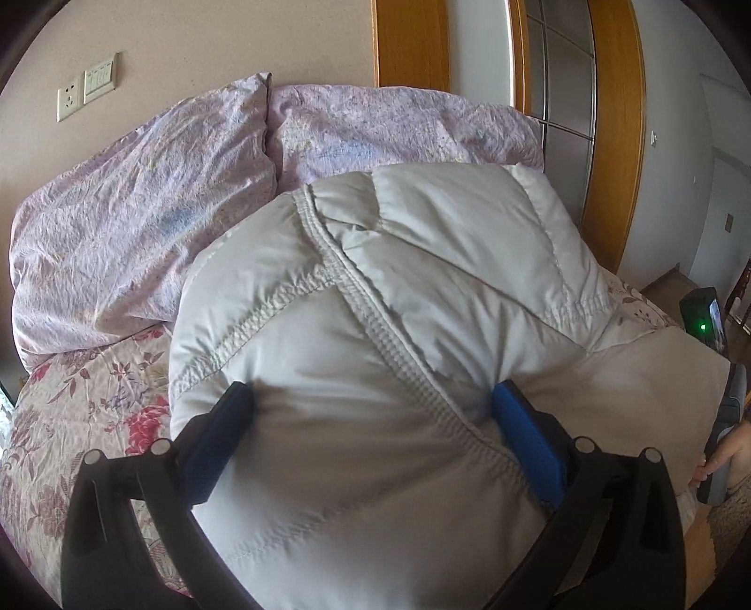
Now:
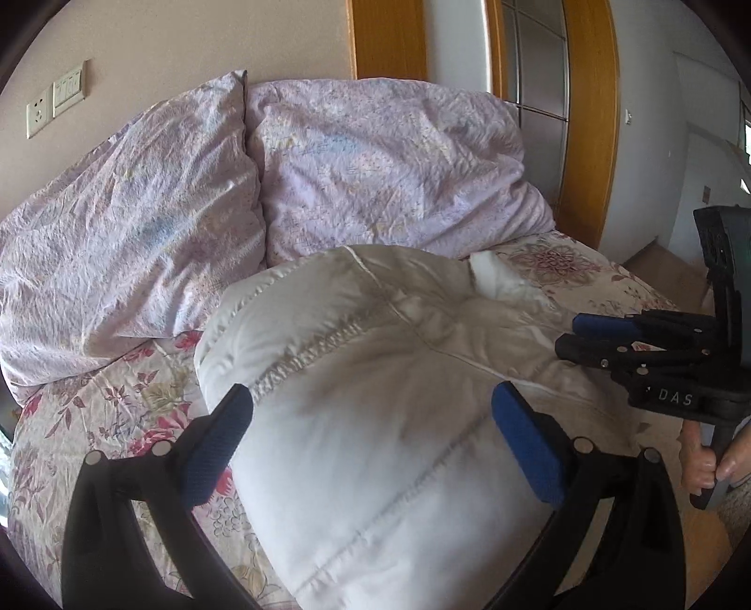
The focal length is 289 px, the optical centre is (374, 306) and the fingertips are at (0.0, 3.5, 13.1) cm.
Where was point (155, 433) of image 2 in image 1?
[152, 409]
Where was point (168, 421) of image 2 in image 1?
[166, 400]
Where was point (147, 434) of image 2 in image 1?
[144, 410]
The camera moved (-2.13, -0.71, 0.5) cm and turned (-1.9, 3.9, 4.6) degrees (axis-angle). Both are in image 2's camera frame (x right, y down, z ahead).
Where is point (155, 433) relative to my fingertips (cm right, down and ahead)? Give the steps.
Same point in image 1: (152, 409)
Lens distortion: noticeable, but triangulation still works here
Corrected for the turn = (152, 409) rotated by (1.9, -3.9, -4.6) degrees = (131, 423)
Disparity in x = 131 - 155 = -24 px
Pixels from centre = 131 - 374 = -243 px
Depth = (focal length × move right - pixels from centre × move ahead) / disparity = (289 × (-2.13) - (-243) × 0.5) / (-24) = (-615.57 - (-121.5)) / (-24) = -494.07 / (-24) = 20.6 cm
Right of the camera ≈ -22.0 cm
Down from the camera ≈ 12.8 cm
Offset = (right, down, depth) - fingertips = (-22.0, 12.8, 20.6) - (0.0, 3.5, 13.1) = (-22.0, 9.3, 7.5) cm
If I closed now, would that point be between the fingertips? no
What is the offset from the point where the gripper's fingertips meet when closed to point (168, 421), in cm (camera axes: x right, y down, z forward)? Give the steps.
Same point in image 1: (166, 400)
Lens distortion: noticeable, but triangulation still works here
Corrected for the turn = (166, 400) rotated by (1.9, -3.9, -4.6) degrees = (146, 412)
Disparity in x = 146 - 168 = -22 px
Pixels from centre = 146 - 374 = -228 px
Depth = (focal length × move right - pixels from centre × move ahead) / disparity = (289 × (-2.13) - (-228) × 0.5) / (-22) = (-615.57 - (-114)) / (-22) = -501.57 / (-22) = 22.8 cm
Right of the camera ≈ -21.7 cm
Down from the camera ≈ 12.1 cm
Offset = (right, down, depth) - fingertips = (-21.7, 12.1, 22.8) - (0.0, 3.5, 13.1) = (-21.7, 8.6, 9.7) cm
If I closed now, would that point be between the fingertips? no
